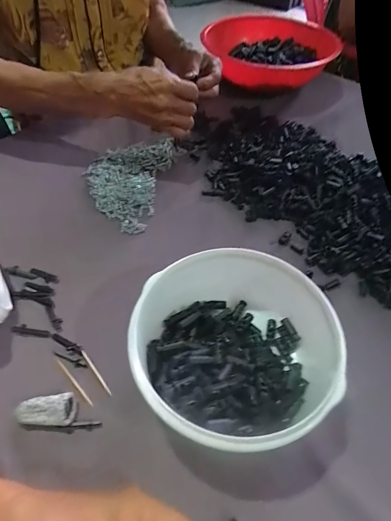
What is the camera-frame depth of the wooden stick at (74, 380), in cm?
31.0
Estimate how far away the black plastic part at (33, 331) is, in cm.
33.8
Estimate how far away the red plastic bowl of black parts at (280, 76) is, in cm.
62.9
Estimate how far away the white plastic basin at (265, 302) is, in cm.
29.2
